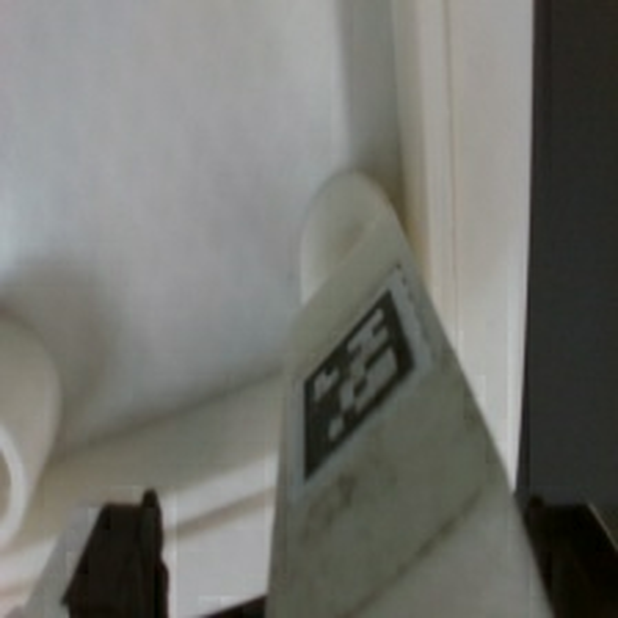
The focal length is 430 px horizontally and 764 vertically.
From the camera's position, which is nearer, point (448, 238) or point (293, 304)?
point (448, 238)

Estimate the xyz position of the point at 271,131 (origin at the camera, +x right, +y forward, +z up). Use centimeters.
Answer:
(-1.2, 13.0, 2.9)

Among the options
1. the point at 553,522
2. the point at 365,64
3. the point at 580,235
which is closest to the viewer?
the point at 553,522

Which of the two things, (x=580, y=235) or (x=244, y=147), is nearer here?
(x=244, y=147)

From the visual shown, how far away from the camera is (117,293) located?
13.7 centimetres

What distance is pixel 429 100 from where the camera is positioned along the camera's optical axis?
107mm

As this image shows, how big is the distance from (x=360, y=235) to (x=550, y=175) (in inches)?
3.03

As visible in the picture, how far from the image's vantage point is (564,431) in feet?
0.58

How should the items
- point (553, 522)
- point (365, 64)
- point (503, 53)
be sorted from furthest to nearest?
point (365, 64)
point (503, 53)
point (553, 522)

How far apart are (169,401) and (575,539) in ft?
0.39

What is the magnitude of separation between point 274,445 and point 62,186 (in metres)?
0.07

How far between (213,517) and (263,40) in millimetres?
80

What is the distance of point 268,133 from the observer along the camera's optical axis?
130mm

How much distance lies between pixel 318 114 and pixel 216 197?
0.03 m

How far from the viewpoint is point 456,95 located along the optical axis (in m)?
0.11

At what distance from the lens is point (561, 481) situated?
0.18 metres

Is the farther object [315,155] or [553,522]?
[315,155]

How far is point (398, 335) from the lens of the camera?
0.08 metres

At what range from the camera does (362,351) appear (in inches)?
3.15

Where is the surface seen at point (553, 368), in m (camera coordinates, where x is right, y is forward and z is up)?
(0.092, 0.168, -0.014)

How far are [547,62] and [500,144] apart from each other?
41 mm

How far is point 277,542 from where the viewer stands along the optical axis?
0.218 feet

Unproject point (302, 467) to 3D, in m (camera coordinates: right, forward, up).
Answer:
(-0.002, 0.073, -0.015)
